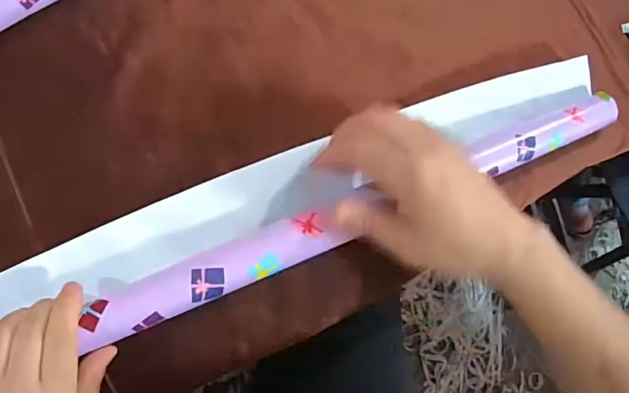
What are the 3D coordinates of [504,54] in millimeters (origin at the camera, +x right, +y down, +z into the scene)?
(174, -132, 419)

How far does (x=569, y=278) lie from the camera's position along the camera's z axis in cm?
28.0

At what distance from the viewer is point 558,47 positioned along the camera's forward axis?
44.1 centimetres

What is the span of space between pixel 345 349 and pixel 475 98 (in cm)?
30.3

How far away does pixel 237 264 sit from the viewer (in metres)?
0.295

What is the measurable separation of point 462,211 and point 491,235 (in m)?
0.023

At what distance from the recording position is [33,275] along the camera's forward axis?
0.286 metres

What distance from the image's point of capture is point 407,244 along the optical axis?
288mm

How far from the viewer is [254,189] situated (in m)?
0.324

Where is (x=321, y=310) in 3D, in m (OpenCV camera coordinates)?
(0.006, 0.077, 0.334)

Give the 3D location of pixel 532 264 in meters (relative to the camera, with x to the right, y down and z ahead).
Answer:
(0.132, 0.035, 0.278)

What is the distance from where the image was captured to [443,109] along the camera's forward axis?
36.4 cm

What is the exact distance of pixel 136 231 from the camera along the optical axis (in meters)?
0.307

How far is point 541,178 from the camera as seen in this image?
1.306 feet
